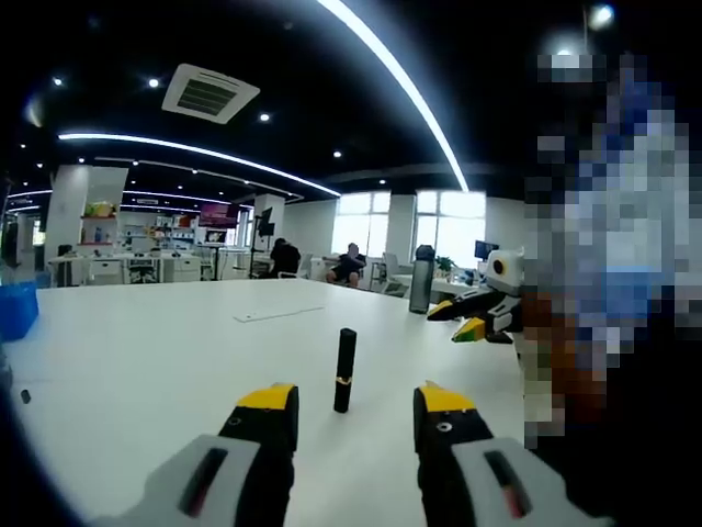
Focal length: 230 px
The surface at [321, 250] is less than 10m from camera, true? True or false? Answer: True
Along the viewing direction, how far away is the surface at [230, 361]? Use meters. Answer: 0.31
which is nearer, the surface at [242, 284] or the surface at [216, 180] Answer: surface at [242, 284]
